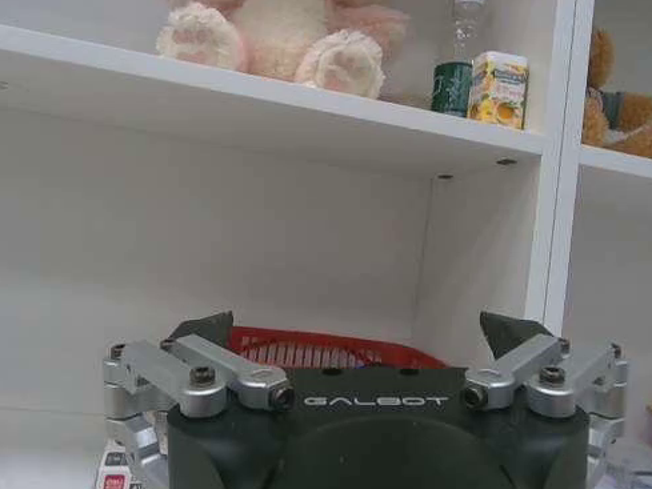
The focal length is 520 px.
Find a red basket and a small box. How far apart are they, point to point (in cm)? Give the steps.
Red basket: at (280, 348), depth ≈ 60.4 cm
Small box: at (500, 75), depth ≈ 47.4 cm
Offset across the image ≈ 35.8 cm
Depth offset = 60.4 - 47.4 = 13.0 cm
Distance = sqrt(offset across the image^2 + depth offset^2) = sqrt(35.8^2 + 13.0^2) = 38.1 cm
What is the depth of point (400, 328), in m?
0.65
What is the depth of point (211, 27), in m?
0.42
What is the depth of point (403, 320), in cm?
64.8
